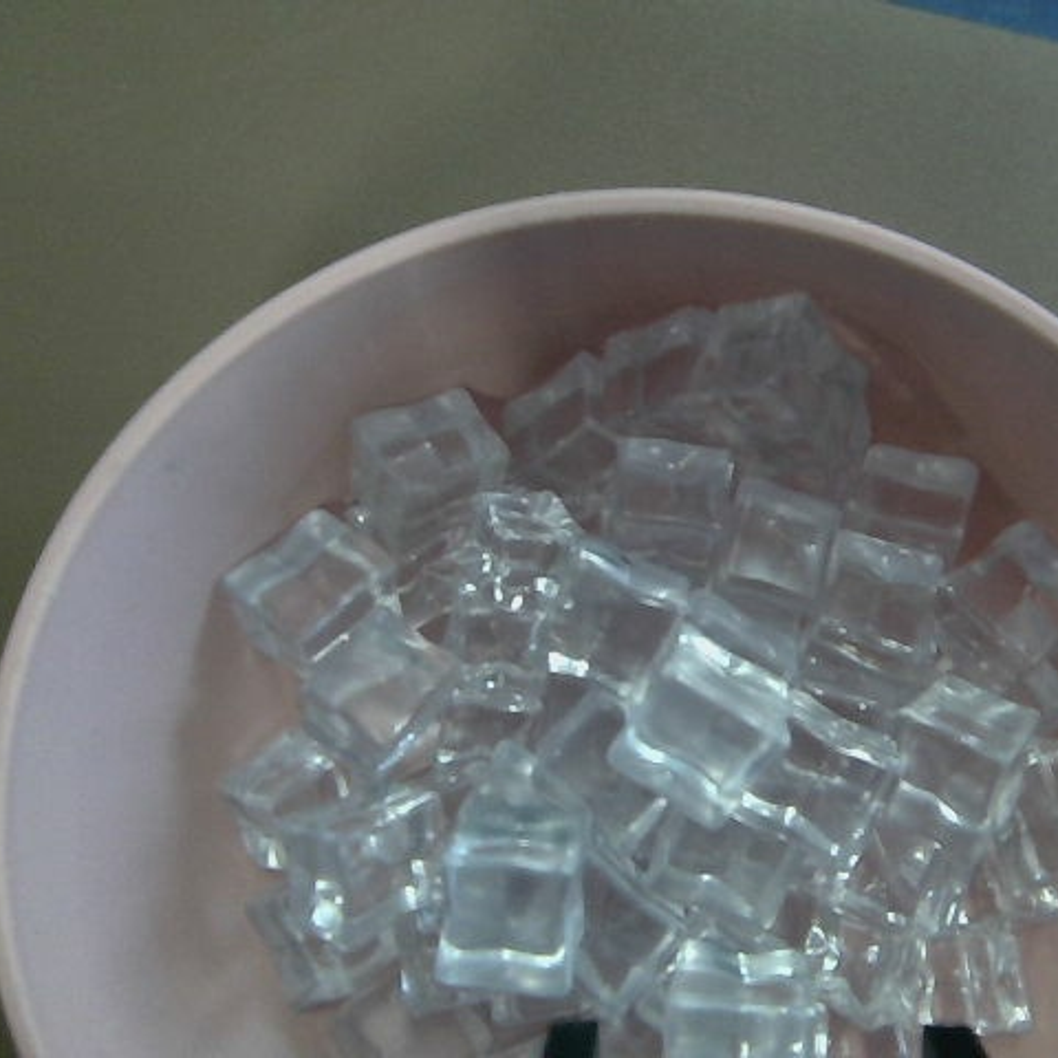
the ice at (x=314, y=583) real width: 2.9 cm
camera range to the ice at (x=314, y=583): 19.5 cm
